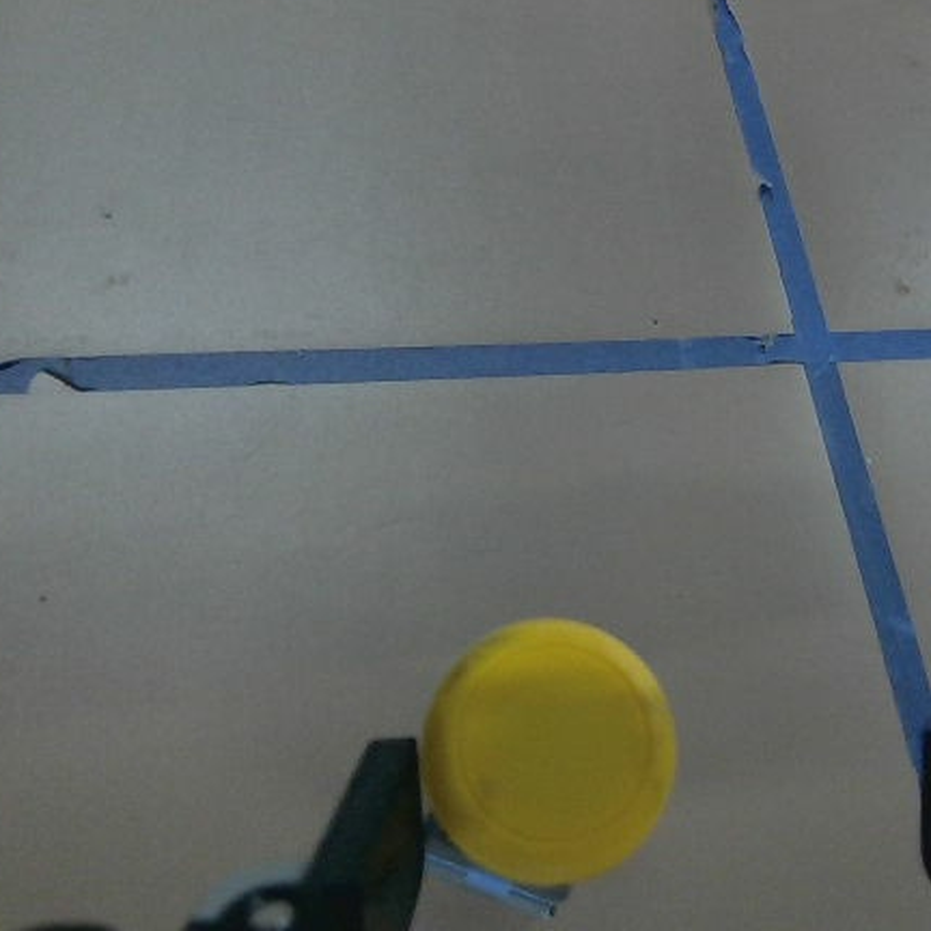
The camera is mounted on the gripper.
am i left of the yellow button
No
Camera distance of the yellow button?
5.8 inches
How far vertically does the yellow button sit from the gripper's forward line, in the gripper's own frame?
0.4 inches up
